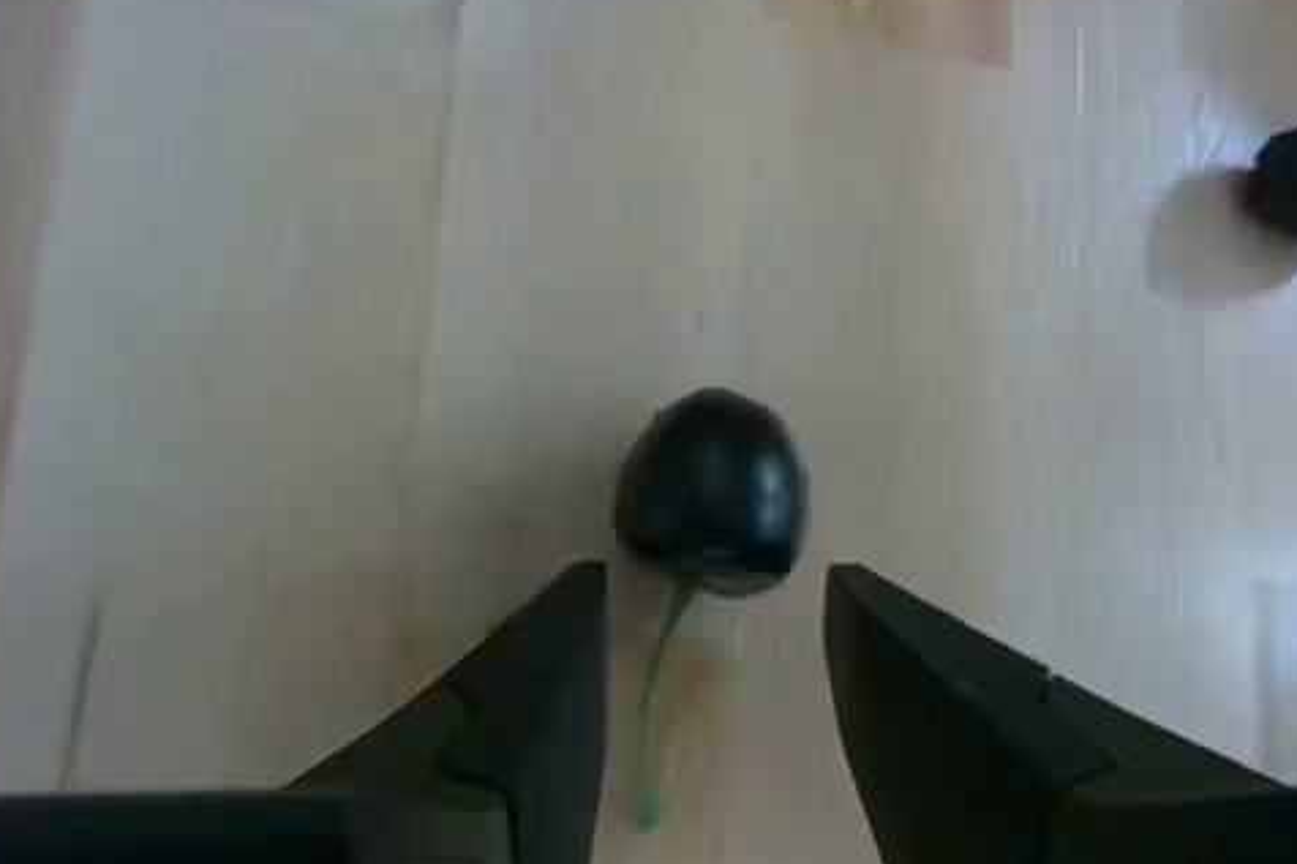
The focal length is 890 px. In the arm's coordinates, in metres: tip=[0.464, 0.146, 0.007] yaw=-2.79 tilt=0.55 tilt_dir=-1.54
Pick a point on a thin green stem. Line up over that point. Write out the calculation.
Thin green stem: at (649, 707)
Spot straight below the gripper: (738, 600)
Offset right in the picture ≈ -0.008 m
Offset up in the picture ≈ -0.014 m
Picture right, in the arm's axes = (cos(yaw), sin(yaw)) = (cos(-2.79), sin(-2.79)) = (-0.939, -0.344)
Picture up, in the arm's axes = (-sin(yaw), cos(yaw)) = (0.344, -0.939)
Move = offset right × picture right + offset up × picture up = -0.008 × (-0.939, -0.344) + (-0.014) × (0.344, -0.939) = (0.003, 0.016) m
New position = tip + move = (0.464, 0.146) + (0.003, 0.016) = (0.467, 0.162) m
Distance to move = √(0.003² + 0.016²) = 0.016 m
Lined up before the move (within 0.02 m)? 0.016 < 0.02, so yes
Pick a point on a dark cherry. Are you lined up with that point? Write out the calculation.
Dark cherry: at (715, 486)
Spot straight below the gripper: (738, 600)
Offset right in the picture ≈ -0.005 m
Offset up in the picture ≈ 0.013 m
Picture right, in the arm's axes = (cos(yaw), sin(yaw)) = (cos(-2.79), sin(-2.79)) = (-0.939, -0.344)
Picture up, in the arm's axes = (-sin(yaw), cos(yaw)) = (0.344, -0.939)
Move = offset right × picture right + offset up × picture up = -0.005 × (-0.939, -0.344) + 0.013 × (0.344, -0.939) = (0.009, -0.010) m
New position = tip + move = (0.464, 0.146) + (0.009, -0.010) = (0.473, 0.136) m
Distance to move = √(0.009² + (-0.010)²) = 0.013 m
Lined up (within 0.02 m)? 0.013 < 0.02, so yes
